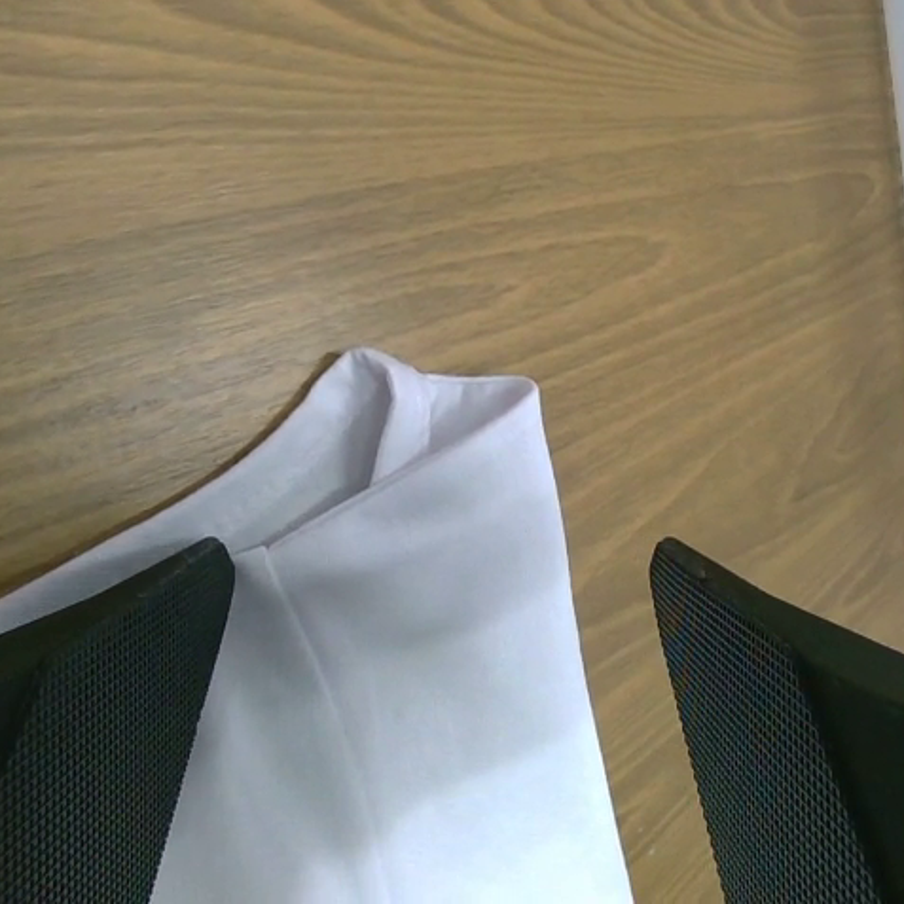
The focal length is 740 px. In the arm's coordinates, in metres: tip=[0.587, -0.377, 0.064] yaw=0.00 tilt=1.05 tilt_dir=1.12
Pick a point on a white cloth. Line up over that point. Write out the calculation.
White cloth: pixel (397, 743)
Where the gripper would land: (362, 541)
Error right in the image ≈ 0.012 m
Error up in the image ≈ -0.051 m
Image right, in the arm's axes = (cos(yaw), sin(yaw)) = (cos(0.00), sin(0.00)) = (1.000, 0.000)
Image up, in the arm's axes = (-sin(yaw), cos(yaw)) = (0.000, 1.000)
Move = error right × image right + error up × image up = 0.012 × (1.000, 0.000) + (-0.051) × (0.000, 1.000) = (0.012, -0.051) m
Target = tip + move = (0.587, -0.377) + (0.012, -0.051) = (0.599, -0.428) m
Distance to move = √(0.012² + (-0.051)²) = 0.052 m
Lined up before the move (within 0.02 m)? 0.052 ≥ 0.02, so no
